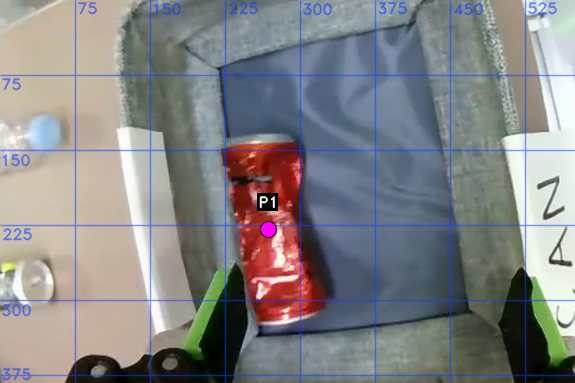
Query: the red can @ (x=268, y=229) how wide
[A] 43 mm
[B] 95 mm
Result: A
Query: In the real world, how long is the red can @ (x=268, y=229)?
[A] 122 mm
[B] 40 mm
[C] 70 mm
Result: A
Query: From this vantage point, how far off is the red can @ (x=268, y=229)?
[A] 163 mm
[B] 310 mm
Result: B
